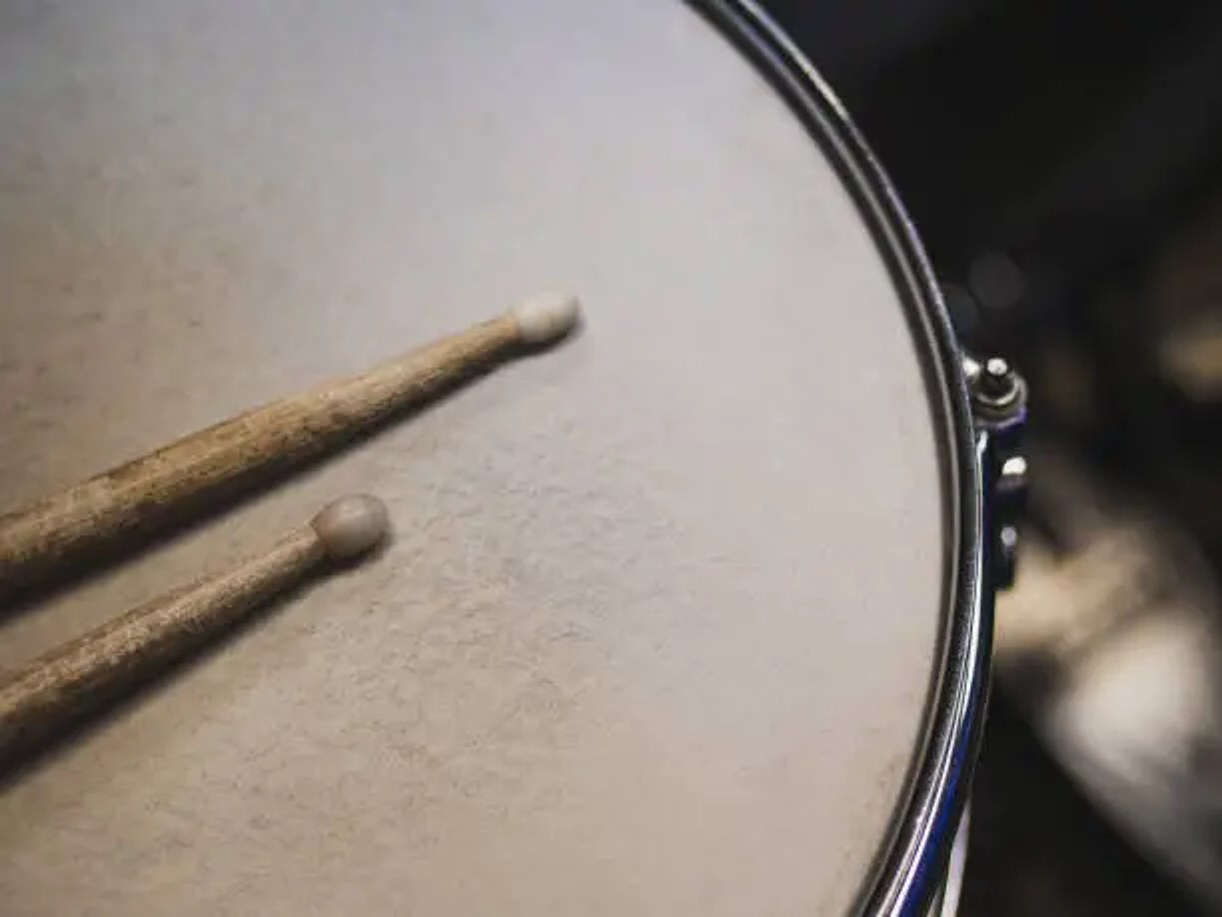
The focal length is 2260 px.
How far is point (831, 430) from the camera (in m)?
0.389
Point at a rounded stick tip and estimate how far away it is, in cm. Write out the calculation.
Location: (352, 526)
Edge pixels: (318, 538), (386, 512)
Span in pixels = sqrt((386 - 318)^2 + (538 - 512)^2) = 73 px
True span: about 1.2 cm
Distance = focal length * true span / span in pixels = 2260 * 1.2 / 73 = 37.2 cm
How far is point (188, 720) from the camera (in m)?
0.355
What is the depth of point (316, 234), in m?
0.399
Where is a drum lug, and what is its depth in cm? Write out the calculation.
Location: (1001, 456)
Edge pixels: (993, 358), (1009, 584)
Span in pixels = sqrt((1009 - 993)^2 + (584 - 358)^2) = 227 px
True span: about 4.1 cm
Distance = focal length * true span / span in pixels = 2260 * 4.1 / 227 = 40.8 cm
